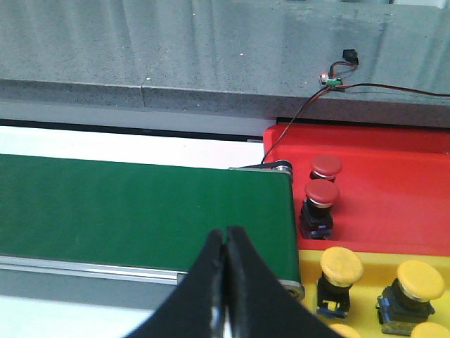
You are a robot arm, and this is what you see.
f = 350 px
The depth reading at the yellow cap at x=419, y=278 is 30.1 centimetres.
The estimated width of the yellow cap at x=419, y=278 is 3.7 centimetres.
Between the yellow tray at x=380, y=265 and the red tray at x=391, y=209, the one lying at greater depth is the red tray.
